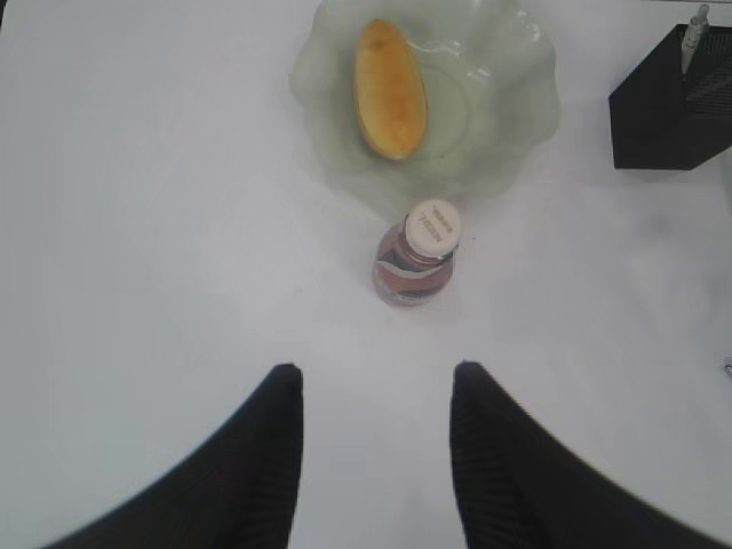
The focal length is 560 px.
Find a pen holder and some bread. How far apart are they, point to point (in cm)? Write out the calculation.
Pen holder: at (669, 117), depth ≈ 42.3 cm
Bread: at (387, 77), depth ≈ 44.5 cm
Gap across the image ≈ 21.3 cm
Depth gap = 44.5 − 42.3 = 2.2 cm
Total distance = √(gap across the image² + depth gap²) = √(21.3² + 2.2²) = 21.4 cm
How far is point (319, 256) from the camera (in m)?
0.477
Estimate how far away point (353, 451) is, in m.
0.445
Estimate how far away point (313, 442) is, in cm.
44.5
